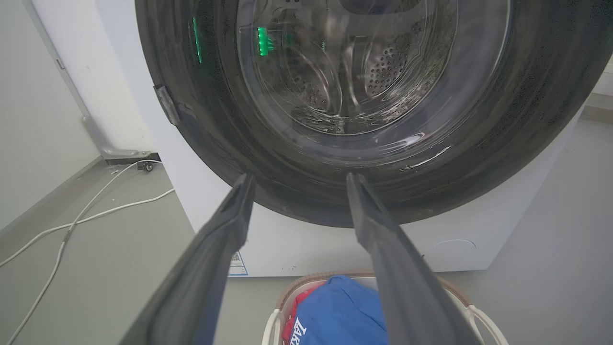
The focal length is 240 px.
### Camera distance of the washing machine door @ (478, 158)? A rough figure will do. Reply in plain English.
That's 30 centimetres.

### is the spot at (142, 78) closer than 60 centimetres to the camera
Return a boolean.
true

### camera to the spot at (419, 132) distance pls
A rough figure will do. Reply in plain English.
About 34 centimetres from the camera.

